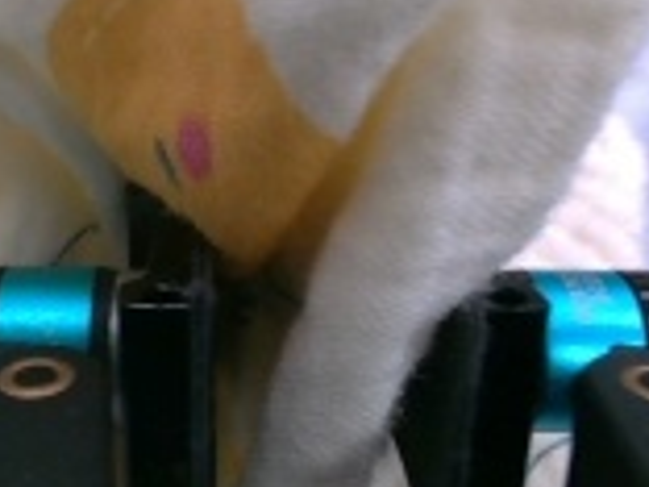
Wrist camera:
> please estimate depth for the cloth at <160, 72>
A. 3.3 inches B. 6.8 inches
A. 3.3 inches
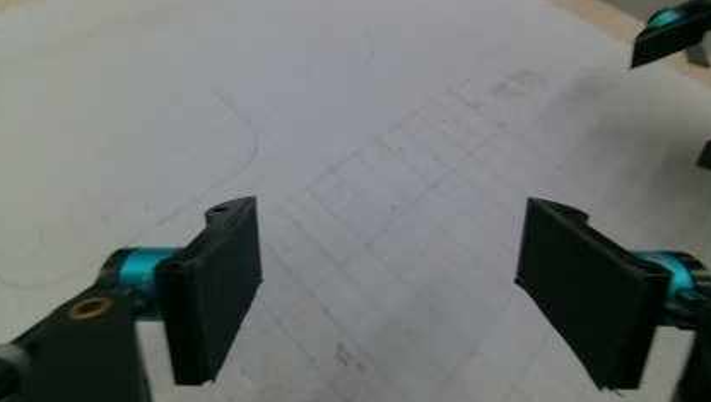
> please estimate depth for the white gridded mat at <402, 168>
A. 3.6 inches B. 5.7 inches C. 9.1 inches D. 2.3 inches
C. 9.1 inches
